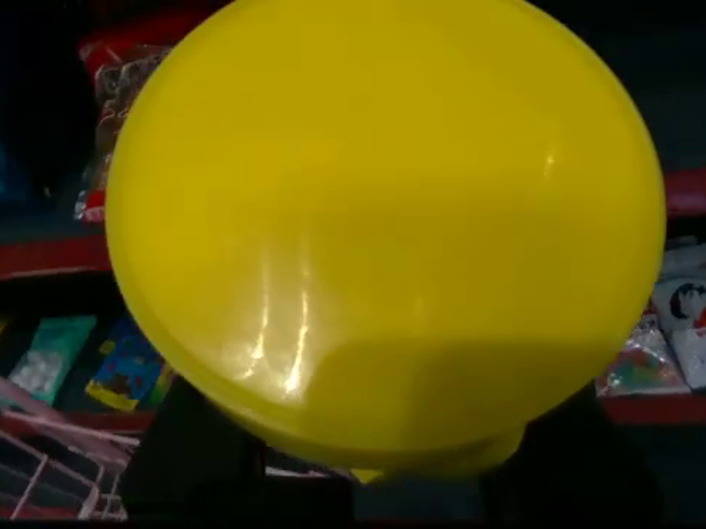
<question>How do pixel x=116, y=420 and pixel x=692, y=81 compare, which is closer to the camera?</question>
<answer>Closer: pixel x=692, y=81</answer>
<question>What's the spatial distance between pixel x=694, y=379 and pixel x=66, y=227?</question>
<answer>Estimated: 88.0cm.</answer>
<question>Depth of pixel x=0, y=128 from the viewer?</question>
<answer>Approximately 57.3cm.</answer>
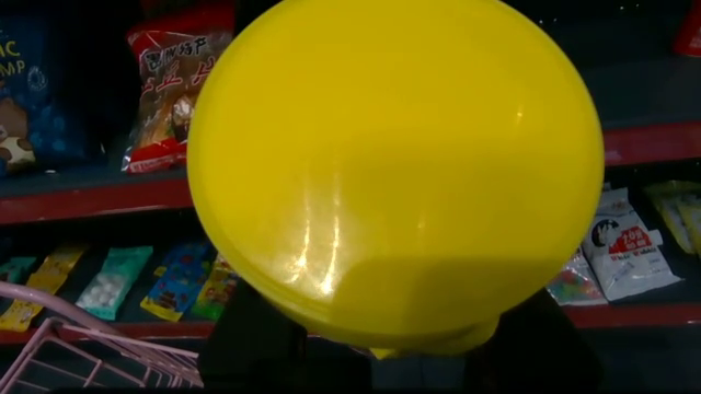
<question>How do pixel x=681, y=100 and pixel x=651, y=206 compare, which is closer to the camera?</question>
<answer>Closer: pixel x=681, y=100</answer>
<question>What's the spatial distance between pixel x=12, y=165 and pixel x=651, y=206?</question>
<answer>Estimated: 120.3cm.</answer>
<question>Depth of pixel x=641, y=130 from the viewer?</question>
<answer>Approximately 38.5cm.</answer>
